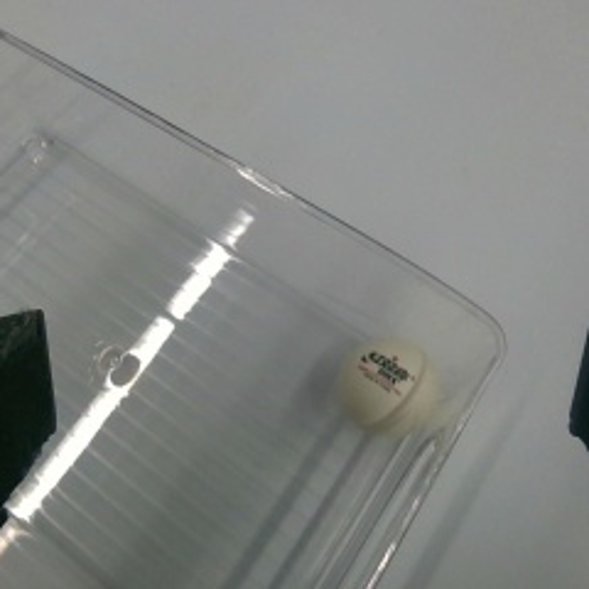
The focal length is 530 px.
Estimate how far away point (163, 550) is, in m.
0.225
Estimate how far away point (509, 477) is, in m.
0.232
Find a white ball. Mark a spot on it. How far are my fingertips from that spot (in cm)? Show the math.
Where the fingertips would meet: at (310, 330), depth ≈ 11.4 cm
White ball: at (388, 393), depth ≈ 20.0 cm
Forward = object depth - fingertip depth = 20.0 - 11.4 = 8.6 cm
Right of the fingertips ≈ 3.7 cm
Down from the fingertips ≈ 3.0 cm
Total distance = √(forward² + right² + down²) = √(8.6² + 3.7² + 3.0²) = 9.8 cm
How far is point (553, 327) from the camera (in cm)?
25.5
